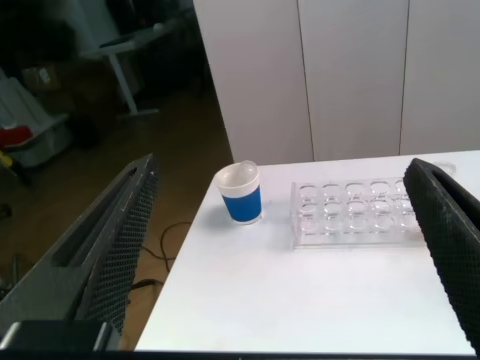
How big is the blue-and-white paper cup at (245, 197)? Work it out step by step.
Real size ≈ 10.8 cm
Opposite edges: (231, 165), (256, 220)
Apparent size = √((256 - 231)² + (220 - 165)²) = 60 px
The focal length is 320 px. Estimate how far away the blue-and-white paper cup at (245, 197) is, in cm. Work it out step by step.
Distance = focal length × real size / apparent size = 320 × 10.8 / 60 = 57.6 cm
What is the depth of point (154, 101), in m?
3.774
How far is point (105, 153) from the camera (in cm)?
289.9
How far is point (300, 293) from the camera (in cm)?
44.8
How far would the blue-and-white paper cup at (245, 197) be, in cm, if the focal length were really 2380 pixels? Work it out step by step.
Distance = focal length × real size / apparent size = 2380 × 10.8 / 60 = 428.4 cm
